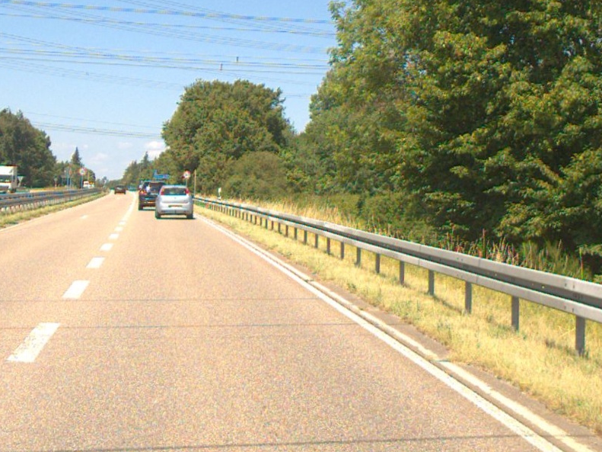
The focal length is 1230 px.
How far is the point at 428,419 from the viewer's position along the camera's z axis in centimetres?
818

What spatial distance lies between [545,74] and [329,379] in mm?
17102

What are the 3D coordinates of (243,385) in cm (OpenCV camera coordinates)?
(-44, 118, 955)

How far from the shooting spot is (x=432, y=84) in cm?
2691

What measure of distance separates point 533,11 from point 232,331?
46.0 ft

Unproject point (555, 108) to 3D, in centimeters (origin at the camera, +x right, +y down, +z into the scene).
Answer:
(507, -224, 2504)

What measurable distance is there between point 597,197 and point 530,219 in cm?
142

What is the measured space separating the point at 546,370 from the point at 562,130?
1511 cm

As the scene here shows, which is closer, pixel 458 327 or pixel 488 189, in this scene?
pixel 458 327

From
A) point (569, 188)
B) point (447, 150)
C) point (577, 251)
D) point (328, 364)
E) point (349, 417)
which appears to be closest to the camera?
point (349, 417)

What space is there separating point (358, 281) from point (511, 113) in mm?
8217

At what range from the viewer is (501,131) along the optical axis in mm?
26027

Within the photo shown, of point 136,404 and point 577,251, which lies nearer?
point 136,404

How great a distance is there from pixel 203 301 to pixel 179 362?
5459 millimetres

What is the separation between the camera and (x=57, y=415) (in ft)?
26.6

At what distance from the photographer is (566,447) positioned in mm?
7462

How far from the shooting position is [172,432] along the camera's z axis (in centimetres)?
761

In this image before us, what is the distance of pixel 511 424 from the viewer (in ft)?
27.0

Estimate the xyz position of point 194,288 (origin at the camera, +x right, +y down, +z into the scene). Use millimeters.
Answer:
(-1585, 886, 18274)

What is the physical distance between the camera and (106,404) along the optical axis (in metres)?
8.57

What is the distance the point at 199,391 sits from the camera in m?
9.15

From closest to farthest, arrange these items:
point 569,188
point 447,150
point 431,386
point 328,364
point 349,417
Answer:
1. point 349,417
2. point 431,386
3. point 328,364
4. point 569,188
5. point 447,150

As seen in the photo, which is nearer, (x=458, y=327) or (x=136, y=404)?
(x=136, y=404)
